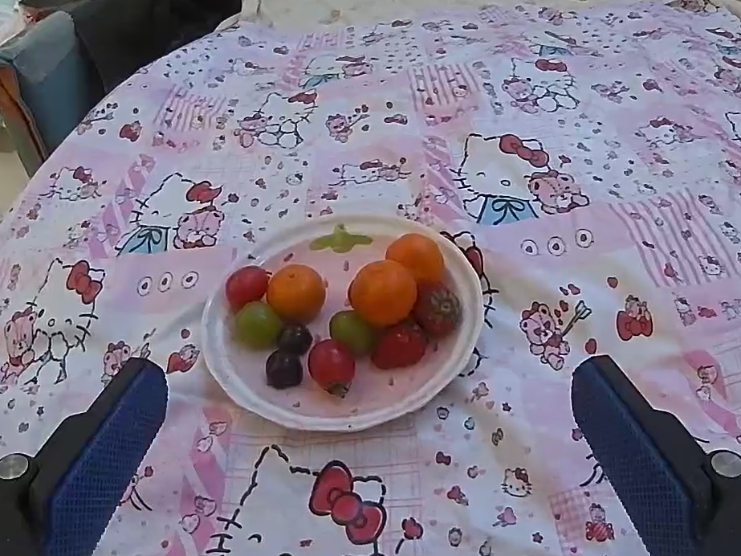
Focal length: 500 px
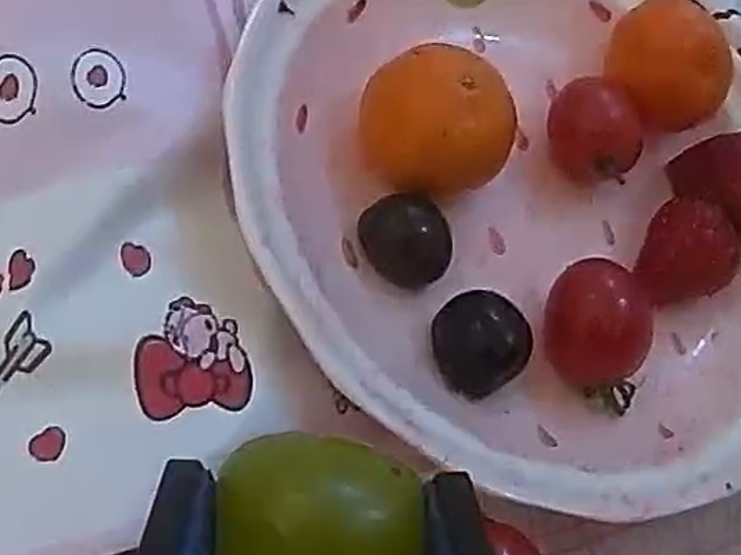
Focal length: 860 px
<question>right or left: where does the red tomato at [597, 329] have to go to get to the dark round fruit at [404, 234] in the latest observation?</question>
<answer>Left.</answer>
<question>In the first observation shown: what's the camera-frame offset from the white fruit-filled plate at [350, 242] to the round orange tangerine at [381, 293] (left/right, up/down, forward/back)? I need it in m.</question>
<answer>Right: 0.023 metres, down: 0.028 metres and back: 0.099 metres.</answer>
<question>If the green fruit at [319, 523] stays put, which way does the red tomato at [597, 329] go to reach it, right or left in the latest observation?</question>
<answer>Left.</answer>
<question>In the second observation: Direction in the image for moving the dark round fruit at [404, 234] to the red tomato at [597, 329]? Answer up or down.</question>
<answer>Down.</answer>
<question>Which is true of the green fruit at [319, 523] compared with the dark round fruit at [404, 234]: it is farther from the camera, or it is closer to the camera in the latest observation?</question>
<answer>Closer.</answer>
